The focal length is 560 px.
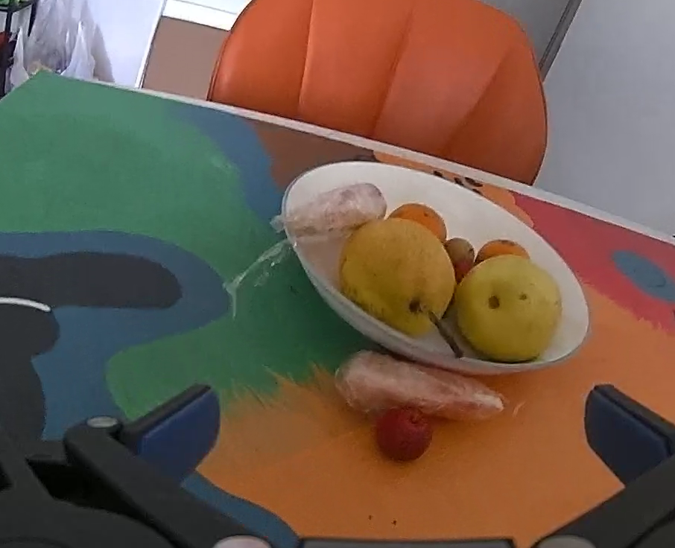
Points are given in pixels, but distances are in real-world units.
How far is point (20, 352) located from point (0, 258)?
6.9cm

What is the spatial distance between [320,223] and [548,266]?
17.9 cm

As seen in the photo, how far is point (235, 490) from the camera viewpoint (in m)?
0.208

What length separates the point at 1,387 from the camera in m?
0.204

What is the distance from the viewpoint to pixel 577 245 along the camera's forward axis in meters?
0.507

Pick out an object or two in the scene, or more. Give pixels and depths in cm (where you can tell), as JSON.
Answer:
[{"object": "white oval bowl", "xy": [553, 269]}, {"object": "small red fruit", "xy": [404, 434], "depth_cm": 23.6}, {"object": "orange chair", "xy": [382, 60], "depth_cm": 75.1}, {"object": "plastic-wrapped fruit", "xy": [341, 207], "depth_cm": 28.8}]

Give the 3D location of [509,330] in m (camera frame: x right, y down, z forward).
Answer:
(0.087, 0.030, 0.273)

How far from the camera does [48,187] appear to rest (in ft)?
1.060

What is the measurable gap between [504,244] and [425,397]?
0.509 feet

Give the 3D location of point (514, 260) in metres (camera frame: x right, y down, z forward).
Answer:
(0.096, -0.007, 0.292)

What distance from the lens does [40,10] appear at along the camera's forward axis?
144.7cm

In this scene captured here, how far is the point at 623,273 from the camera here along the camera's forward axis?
0.493 m

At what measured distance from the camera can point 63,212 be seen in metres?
0.309

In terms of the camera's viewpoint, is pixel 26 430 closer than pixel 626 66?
Yes

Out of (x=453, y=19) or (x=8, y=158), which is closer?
(x=8, y=158)

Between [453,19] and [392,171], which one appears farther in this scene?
[453,19]

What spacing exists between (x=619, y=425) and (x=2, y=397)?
0.742ft

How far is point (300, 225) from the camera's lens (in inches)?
11.20
